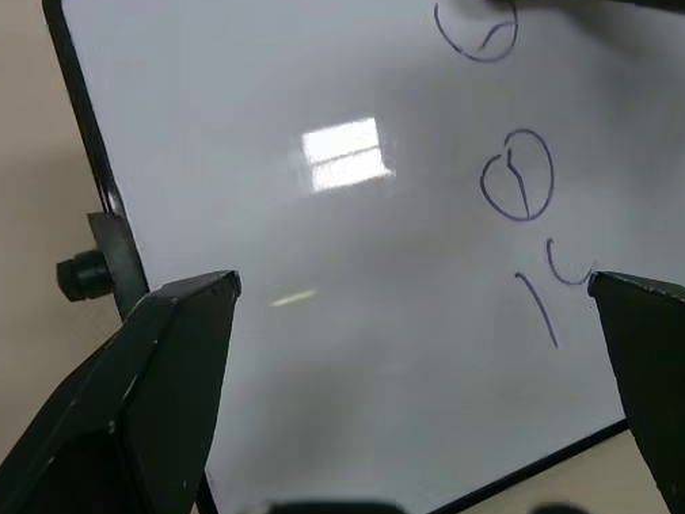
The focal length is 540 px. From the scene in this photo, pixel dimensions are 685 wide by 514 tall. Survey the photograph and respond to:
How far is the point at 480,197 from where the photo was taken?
0.186m

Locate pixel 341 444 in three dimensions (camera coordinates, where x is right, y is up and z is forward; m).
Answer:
(0.000, -0.059, 0.169)

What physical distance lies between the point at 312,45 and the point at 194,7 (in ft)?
0.122

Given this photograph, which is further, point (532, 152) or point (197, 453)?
point (532, 152)

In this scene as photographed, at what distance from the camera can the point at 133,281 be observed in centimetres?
15.4

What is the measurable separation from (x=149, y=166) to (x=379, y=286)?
0.079 m

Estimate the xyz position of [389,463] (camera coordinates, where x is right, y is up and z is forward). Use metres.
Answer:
(0.015, -0.067, 0.174)

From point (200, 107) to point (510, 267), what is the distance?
4.60 inches

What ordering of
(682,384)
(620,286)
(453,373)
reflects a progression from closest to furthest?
(682,384)
(620,286)
(453,373)

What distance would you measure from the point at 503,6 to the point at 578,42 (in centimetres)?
3.4

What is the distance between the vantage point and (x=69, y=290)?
14.9 centimetres

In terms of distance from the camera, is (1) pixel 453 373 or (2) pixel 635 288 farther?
(1) pixel 453 373

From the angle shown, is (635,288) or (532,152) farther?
(532,152)

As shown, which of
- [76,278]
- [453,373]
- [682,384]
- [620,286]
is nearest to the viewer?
[682,384]

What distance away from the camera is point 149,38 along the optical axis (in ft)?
0.519

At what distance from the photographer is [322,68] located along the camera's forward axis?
17.2cm

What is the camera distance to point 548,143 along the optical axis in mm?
193

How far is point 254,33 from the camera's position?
16.6 cm

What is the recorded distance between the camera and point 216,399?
0.093 m

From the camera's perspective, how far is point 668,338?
0.077 meters

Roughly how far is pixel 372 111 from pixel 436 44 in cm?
3.5

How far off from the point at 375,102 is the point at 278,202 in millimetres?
47

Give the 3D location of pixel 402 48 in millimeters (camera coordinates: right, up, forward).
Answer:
(20, 71, 179)
